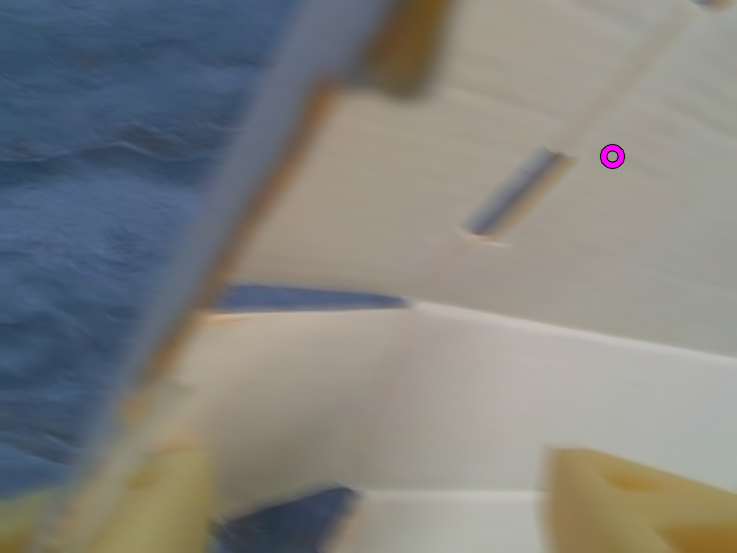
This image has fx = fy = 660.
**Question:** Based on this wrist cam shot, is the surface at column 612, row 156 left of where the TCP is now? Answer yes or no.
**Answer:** No.

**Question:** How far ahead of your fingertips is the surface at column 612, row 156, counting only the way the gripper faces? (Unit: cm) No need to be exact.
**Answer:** 2 centimetres.

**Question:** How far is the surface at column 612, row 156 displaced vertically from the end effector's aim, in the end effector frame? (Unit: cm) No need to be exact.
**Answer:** 4 centimetres up.

